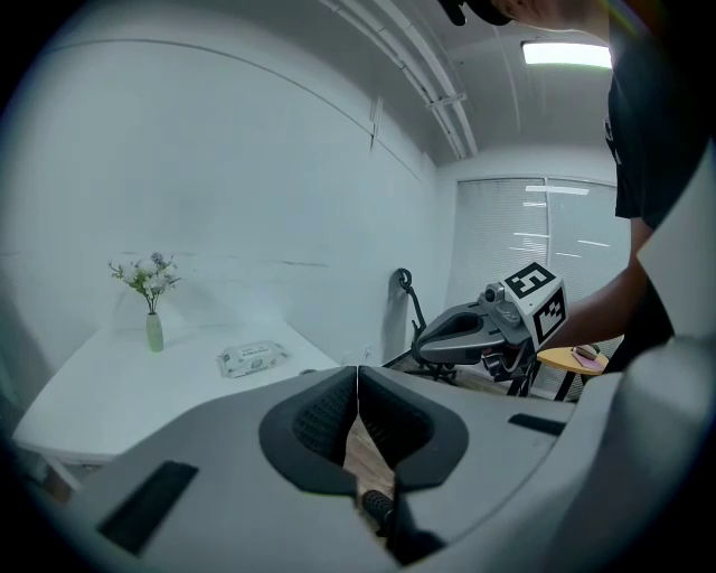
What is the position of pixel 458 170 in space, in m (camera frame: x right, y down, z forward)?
(1.546, -1.839, 2.140)

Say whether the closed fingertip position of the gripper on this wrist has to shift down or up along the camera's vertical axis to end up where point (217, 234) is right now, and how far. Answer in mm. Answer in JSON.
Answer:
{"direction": "up", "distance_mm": 309}

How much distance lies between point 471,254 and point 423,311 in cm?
109.7

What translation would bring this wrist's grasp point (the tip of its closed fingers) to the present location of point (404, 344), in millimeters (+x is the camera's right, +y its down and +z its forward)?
(618, 759, 2174)

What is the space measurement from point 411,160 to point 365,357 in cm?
239.4

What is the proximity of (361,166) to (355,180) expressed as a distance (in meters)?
0.175

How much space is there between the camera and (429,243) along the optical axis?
93.92 inches

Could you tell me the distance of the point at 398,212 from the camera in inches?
67.42

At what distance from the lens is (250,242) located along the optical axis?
2.572 feet

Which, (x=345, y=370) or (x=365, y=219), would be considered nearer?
(x=345, y=370)

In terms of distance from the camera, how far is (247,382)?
420mm

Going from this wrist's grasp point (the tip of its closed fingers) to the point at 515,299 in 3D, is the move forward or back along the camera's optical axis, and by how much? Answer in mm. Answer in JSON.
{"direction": "forward", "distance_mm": 61}

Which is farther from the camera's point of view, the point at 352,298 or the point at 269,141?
the point at 352,298

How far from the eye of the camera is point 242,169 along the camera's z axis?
668 mm

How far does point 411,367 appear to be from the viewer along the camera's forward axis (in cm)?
226.3

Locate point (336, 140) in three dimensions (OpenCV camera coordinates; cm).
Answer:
(-17.9, -109.7, 102.5)

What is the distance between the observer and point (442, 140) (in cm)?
219.5

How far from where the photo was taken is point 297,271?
1010 millimetres

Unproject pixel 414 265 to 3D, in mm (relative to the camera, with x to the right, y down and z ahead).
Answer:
(703, -274, 2119)

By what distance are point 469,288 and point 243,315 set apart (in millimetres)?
2612

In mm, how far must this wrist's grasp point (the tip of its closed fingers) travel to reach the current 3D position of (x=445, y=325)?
162

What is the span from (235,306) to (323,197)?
0.869m

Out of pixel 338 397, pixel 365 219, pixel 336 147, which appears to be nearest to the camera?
pixel 338 397

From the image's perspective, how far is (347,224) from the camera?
4.076 feet

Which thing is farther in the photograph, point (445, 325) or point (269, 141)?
point (269, 141)

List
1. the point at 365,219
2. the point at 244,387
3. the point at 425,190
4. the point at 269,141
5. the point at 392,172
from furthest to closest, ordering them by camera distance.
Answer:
the point at 425,190, the point at 392,172, the point at 365,219, the point at 269,141, the point at 244,387

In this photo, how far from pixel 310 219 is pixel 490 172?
2.684m
